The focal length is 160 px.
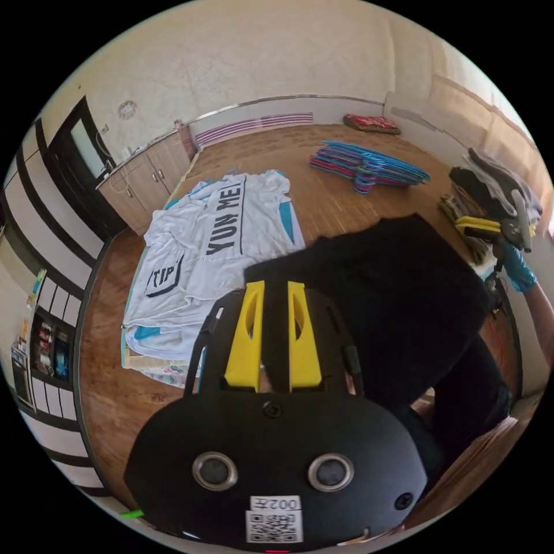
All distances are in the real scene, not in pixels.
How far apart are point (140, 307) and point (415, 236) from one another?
0.756m

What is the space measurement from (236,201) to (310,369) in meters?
0.610

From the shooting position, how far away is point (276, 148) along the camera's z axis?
865 mm

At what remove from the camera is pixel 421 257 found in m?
0.277

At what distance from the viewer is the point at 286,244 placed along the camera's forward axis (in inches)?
15.76

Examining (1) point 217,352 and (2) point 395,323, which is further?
(2) point 395,323

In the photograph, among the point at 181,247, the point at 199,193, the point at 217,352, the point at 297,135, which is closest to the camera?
the point at 217,352

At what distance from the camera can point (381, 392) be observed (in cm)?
18.9

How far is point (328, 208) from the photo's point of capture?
46.5 cm

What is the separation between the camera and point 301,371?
63 millimetres

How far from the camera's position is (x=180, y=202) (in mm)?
603

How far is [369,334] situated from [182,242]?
55.9 centimetres

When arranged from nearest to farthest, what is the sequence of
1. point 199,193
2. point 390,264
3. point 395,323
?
point 395,323, point 390,264, point 199,193

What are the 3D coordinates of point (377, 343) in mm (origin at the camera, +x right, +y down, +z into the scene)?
(154, 97, 220)

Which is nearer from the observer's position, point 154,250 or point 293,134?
point 154,250

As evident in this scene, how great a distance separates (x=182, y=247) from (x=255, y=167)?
1.888 ft

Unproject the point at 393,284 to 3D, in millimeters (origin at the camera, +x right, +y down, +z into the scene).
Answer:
(214, 5, 262)

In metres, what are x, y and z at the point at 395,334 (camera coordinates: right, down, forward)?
(0.189, 0.087, 0.219)

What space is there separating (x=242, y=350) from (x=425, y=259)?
0.399 meters

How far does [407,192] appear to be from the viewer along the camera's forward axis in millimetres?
495

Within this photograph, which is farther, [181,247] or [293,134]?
[293,134]

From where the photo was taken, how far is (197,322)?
1.035ft

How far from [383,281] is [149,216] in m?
2.158
